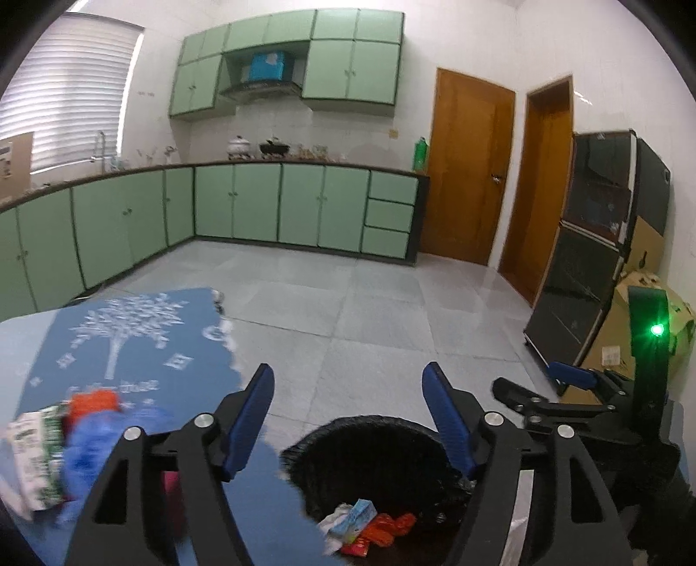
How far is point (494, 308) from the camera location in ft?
5.440

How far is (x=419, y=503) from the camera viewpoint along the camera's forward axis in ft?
1.382

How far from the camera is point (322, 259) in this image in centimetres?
207.6

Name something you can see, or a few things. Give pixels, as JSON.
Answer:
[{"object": "black glass-fronted cabinet", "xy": [598, 246]}]

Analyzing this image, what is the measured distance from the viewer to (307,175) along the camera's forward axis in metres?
1.945

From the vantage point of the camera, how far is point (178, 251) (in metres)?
1.962

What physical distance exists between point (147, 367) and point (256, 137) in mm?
2759

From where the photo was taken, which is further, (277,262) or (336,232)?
(336,232)

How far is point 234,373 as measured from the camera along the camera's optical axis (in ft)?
0.842

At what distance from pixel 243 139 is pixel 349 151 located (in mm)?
1033

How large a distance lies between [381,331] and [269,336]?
523 mm

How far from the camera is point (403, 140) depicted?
2.175 metres

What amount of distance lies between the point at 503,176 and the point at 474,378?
2.205 meters

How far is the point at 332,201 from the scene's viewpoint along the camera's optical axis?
6.610 ft

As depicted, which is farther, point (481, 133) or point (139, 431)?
point (481, 133)

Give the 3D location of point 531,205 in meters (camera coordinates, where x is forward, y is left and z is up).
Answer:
(2.082, -1.821, 0.902)

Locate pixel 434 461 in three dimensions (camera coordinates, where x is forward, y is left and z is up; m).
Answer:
(0.416, -0.162, -0.311)

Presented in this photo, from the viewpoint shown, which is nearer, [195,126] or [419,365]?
[419,365]
